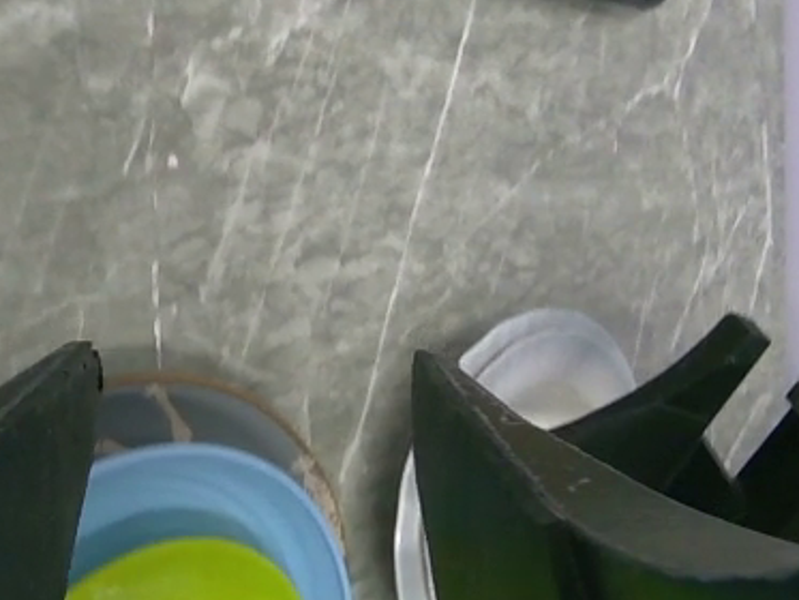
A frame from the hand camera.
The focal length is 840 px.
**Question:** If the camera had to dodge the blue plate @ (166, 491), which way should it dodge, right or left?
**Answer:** Right.

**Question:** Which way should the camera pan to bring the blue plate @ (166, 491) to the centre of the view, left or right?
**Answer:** Left.

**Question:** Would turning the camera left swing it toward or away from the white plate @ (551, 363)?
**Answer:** Away from.

